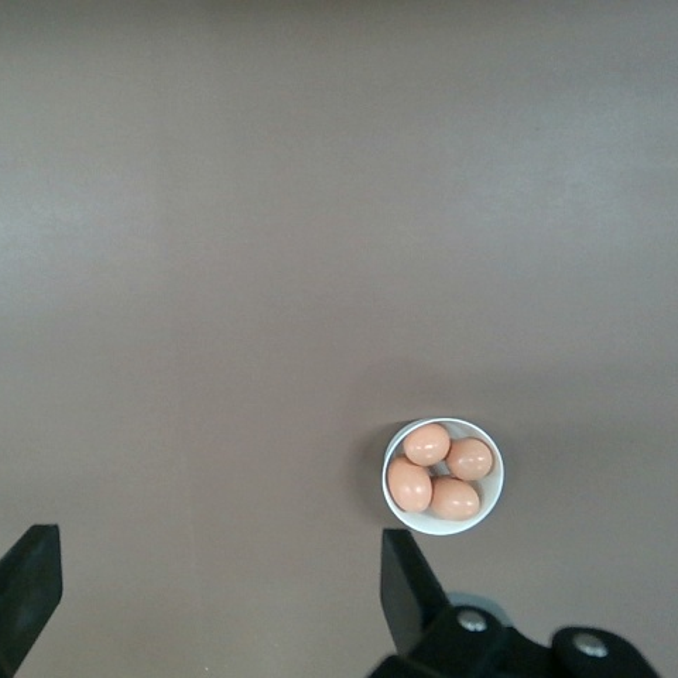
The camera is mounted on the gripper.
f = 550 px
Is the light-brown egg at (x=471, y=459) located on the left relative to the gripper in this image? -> no
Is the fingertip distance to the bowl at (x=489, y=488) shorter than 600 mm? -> yes
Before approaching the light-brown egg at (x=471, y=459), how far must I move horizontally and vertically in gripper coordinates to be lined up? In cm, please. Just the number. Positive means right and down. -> (21.6, 9.7)
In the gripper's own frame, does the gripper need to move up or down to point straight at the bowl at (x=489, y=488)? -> down
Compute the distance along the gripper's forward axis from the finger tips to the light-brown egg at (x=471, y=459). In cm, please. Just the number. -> 35.2
